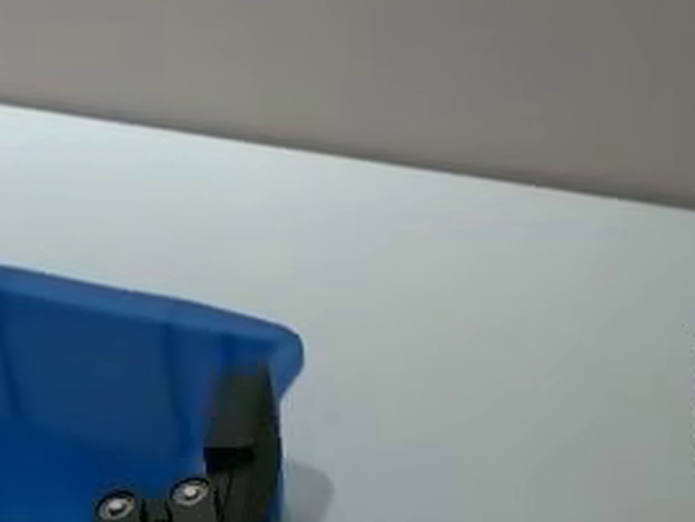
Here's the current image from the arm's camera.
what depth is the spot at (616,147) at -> Its depth is about 56.5 centimetres.
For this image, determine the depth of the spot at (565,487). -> The depth is 39.7 centimetres.
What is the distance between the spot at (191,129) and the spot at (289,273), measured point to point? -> It comes to 18.1 centimetres.
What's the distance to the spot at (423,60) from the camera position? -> Around 57.9 centimetres.
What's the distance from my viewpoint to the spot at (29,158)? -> The spot at (29,158) sits about 63.2 centimetres away.
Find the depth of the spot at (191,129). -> 66.3 centimetres.
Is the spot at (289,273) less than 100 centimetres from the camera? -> yes
